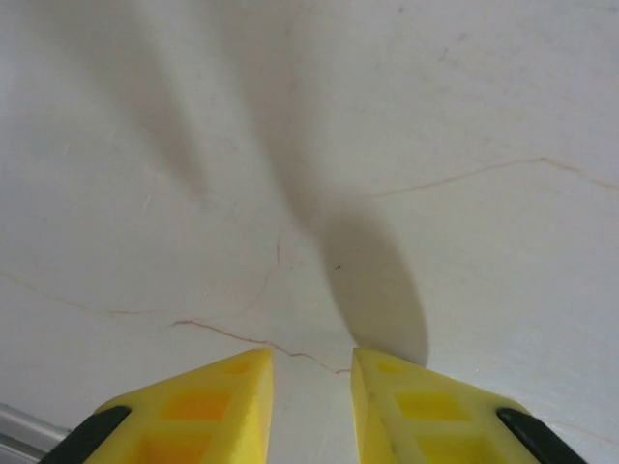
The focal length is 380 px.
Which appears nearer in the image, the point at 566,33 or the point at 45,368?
the point at 566,33

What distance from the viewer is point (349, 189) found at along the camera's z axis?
0.089 meters

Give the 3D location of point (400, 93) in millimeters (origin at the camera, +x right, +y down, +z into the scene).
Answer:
(20, -29, 80)

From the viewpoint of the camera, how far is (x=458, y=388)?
7.0cm

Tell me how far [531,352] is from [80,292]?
126 mm

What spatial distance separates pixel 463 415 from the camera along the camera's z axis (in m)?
0.064

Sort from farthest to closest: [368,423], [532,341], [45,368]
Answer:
[45,368]
[532,341]
[368,423]

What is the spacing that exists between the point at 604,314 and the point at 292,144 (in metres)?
0.086

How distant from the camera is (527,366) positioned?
10.0 cm

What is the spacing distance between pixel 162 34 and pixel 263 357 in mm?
74

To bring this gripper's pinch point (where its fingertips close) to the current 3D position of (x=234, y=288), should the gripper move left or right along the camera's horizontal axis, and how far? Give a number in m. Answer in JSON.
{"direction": "left", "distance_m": 0.021}

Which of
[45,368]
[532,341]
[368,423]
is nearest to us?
[368,423]

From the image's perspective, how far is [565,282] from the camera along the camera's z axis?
9.1 centimetres

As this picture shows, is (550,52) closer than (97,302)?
Yes

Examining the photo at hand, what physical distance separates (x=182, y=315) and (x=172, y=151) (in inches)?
1.83

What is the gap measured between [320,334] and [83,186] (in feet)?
0.242

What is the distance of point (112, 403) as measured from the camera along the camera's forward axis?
0.066 meters

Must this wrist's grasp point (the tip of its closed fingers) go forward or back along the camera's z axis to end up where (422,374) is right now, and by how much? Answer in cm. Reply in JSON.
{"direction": "back", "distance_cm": 1.8}

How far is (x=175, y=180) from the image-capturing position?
9.4 centimetres

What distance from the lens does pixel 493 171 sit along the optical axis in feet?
0.274

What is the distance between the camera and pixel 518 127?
80 millimetres

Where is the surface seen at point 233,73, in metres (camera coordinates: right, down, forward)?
(-0.016, -0.035, 0.083)

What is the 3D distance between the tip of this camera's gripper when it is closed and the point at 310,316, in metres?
0.014

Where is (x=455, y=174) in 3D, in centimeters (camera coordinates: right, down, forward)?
(3.3, -1.3, 8.5)

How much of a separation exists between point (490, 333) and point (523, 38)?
69 millimetres

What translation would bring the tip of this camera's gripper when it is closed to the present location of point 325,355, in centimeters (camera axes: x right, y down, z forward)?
(0.4, 0.1, 1.3)

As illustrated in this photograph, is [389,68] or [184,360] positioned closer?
[389,68]
